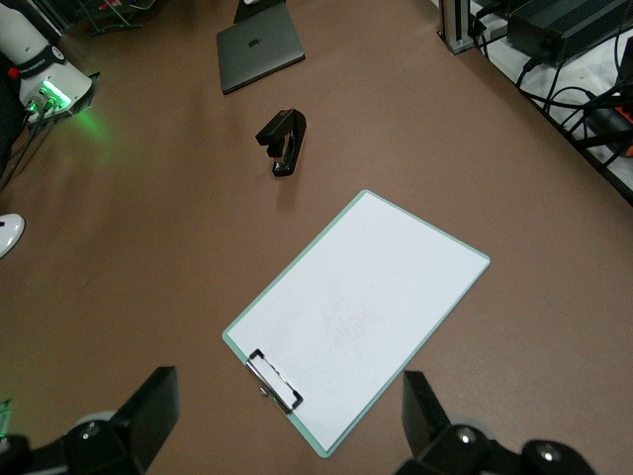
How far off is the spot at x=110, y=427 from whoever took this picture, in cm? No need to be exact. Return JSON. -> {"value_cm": 11}
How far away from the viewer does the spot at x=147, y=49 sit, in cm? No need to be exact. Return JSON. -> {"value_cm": 121}
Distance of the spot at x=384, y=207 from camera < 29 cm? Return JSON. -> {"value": false}
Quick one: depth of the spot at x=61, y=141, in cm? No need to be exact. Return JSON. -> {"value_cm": 105}
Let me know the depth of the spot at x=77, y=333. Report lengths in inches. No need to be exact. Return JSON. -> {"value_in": 25}
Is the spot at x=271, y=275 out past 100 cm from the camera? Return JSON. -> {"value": false}
